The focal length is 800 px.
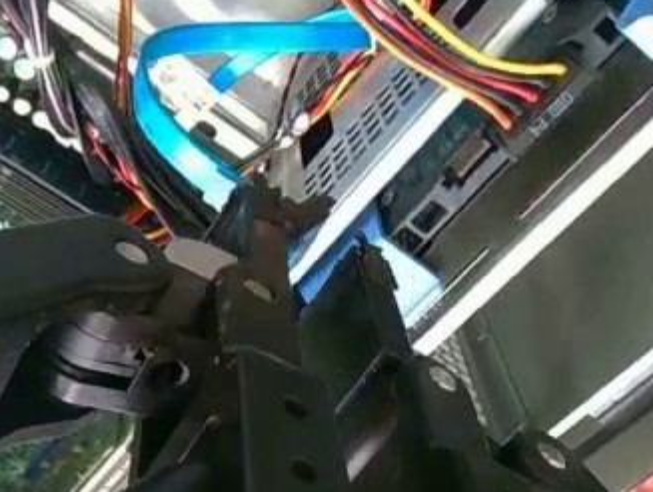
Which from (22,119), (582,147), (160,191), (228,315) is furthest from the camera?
(22,119)

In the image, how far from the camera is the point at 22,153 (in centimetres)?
29.5

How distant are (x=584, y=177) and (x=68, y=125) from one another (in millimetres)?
163

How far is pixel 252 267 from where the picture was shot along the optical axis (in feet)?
0.41

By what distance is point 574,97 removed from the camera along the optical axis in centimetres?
17.2

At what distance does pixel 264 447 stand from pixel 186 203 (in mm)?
194

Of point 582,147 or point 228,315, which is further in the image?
point 582,147

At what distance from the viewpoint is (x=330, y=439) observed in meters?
0.09

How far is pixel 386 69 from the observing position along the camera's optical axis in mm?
238

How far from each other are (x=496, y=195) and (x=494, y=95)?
2.7cm

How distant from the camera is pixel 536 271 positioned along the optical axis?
0.30 metres

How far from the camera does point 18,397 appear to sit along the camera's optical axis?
3.81 inches

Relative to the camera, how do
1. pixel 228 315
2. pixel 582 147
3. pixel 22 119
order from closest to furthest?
1. pixel 228 315
2. pixel 582 147
3. pixel 22 119

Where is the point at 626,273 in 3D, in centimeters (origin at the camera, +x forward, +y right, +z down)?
(25.8, 9.3, 0.9)

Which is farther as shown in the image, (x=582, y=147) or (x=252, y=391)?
(x=582, y=147)

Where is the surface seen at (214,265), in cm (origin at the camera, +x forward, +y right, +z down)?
(12.7, -1.8, 0.3)

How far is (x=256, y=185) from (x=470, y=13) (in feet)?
0.28

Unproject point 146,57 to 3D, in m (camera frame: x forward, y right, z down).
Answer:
(0.183, -0.042, -0.044)

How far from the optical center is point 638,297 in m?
0.25

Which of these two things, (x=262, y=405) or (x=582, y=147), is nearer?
(x=262, y=405)

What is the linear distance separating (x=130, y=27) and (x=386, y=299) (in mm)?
182

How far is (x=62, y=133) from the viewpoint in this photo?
10.58 inches
